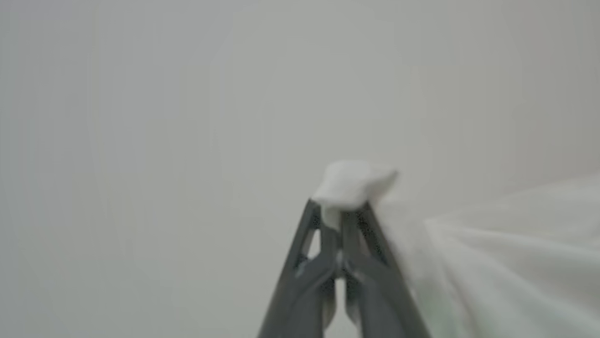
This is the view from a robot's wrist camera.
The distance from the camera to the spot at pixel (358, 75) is 0.422 m.
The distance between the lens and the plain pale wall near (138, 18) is 0.408 m.
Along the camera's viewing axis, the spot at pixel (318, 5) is 0.416 m out.
